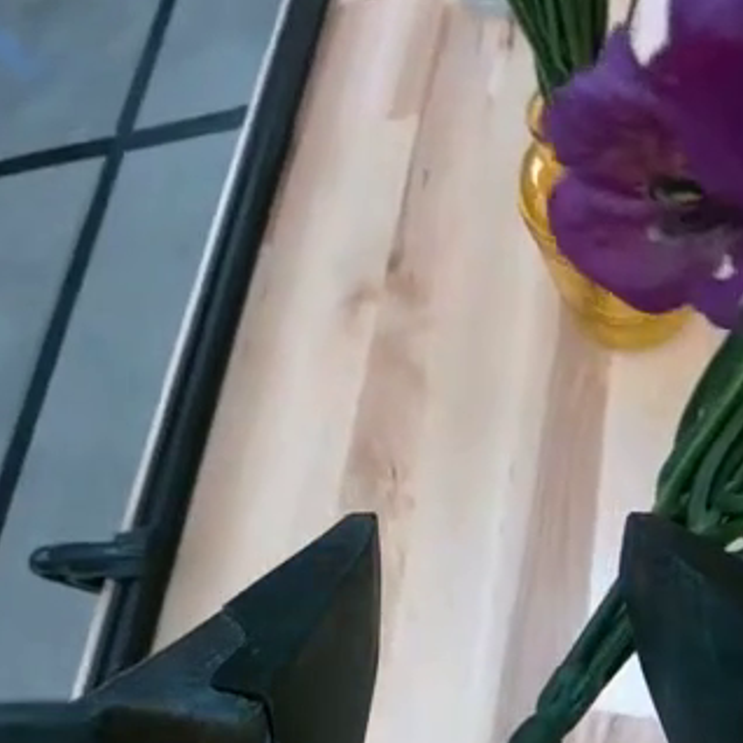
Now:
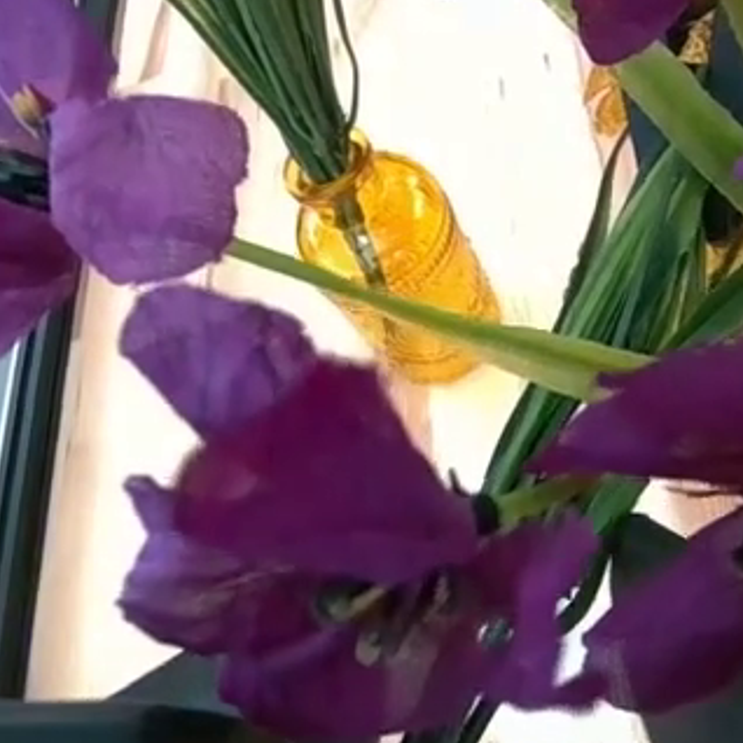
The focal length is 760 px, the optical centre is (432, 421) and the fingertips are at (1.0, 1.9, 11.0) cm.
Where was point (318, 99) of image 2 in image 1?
[590, 32]
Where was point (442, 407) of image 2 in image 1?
[622, 375]
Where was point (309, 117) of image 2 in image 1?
[575, 50]
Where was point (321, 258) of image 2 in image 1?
[541, 200]
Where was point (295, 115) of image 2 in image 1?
[561, 47]
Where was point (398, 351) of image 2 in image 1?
[589, 310]
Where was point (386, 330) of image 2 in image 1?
[584, 286]
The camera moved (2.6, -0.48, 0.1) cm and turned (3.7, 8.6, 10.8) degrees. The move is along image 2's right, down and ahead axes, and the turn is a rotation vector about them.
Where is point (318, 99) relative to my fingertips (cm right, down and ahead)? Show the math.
Same point in image 1: (590, 32)
Lens distortion: small
Without the rotation = (590, 32) rotated by (-3.7, -8.6, -10.8) degrees = (404, 85)
Parallax in x = 404 - 318 = 86 px
Pixels from centre = 404 - 432 = -28 px
Depth = (focal length · move right - pixels from centre · move ahead) / parallax = (760 · 2.6 - (-28) · 0.1) / 86 = (1976 - (-2.8)) / 86 = 1978.8 / 86 = 23.0 cm
Right of the camera = (x - centre x) · depth / focal length = (318 - 432) · 23.0 / 760 = -3.5 cm
Down from the camera = (y - centre y) · depth / focal length = (99 - 421) · 23.0 / 760 = -9.7 cm
Offset = (right, down, depth) - fingertips = (-3.5, -9.7, 23.0) - (1.0, 1.9, 11.0) = (-4.5, -11.6, 12.0) cm
If I closed now, would that point be between the fingertips? no
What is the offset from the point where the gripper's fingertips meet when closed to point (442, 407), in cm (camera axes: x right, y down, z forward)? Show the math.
Same point in image 1: (622, 375)
Lens distortion: small
Without the rotation = (622, 375) rotated by (-3.7, -8.6, -10.8) degrees = (498, 401)
Parallax in x = 498 - 442 = 56 px
Pixels from centre = 498 - 432 = 66 px
Depth = (focal length · move right - pixels from centre · move ahead) / parallax = (760 · 2.6 - 66 · 0.1) / 56 = (1976 - 6.6) / 56 = 1969.4 / 56 = 35.2 cm
Right of the camera = (x - centre x) · depth / focal length = (442 - 432) · 35.2 / 760 = 0.5 cm
Down from the camera = (y - centre y) · depth / focal length = (407 - 421) · 35.2 / 760 = -0.6 cm
Offset = (right, down, depth) - fingertips = (0.5, -0.6, 35.2) - (1.0, 1.9, 11.0) = (-0.5, -2.5, 24.2) cm
If I closed now, would that point be between the fingertips? no
